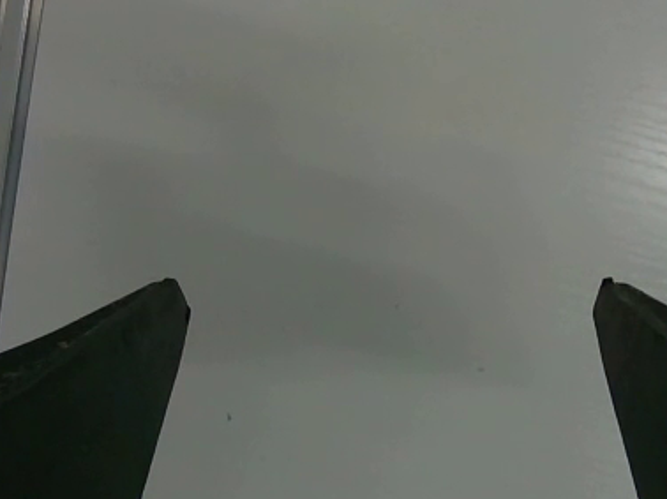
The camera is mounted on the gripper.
**Find out if the surface at (542, 81) is farther than 40 centimetres from the camera
Options: No | Yes**
No

**Looking at this photo, what's the depth of the surface at (242, 260)?
Options: 11.6 centimetres | 28.1 centimetres | 18.0 centimetres | 7.4 centimetres**
28.1 centimetres

**Along the viewing direction, how far away is the surface at (629, 494)?
Options: 25.7 centimetres | 6.9 centimetres | 3.6 centimetres | 13.3 centimetres**
25.7 centimetres

**How far do you reckon the surface at (242, 260) is from the surface at (655, 468)?
Options: 19.6 centimetres | 72.1 centimetres | 10.2 centimetres | 37.6 centimetres**
19.6 centimetres

**How far off is the surface at (367, 256) from whoever took this picture?
Options: 26.8 centimetres | 17.9 centimetres**
26.8 centimetres

**If I'm looking through this camera, how far away is the surface at (512, 64)?
Options: 24.2 centimetres | 35.9 centimetres | 78.9 centimetres | 53.2 centimetres**
24.2 centimetres

**Which lies at a shorter distance from the camera: the surface at (482, 413) or the surface at (655, 468)?
Options: the surface at (655, 468) | the surface at (482, 413)**
the surface at (655, 468)

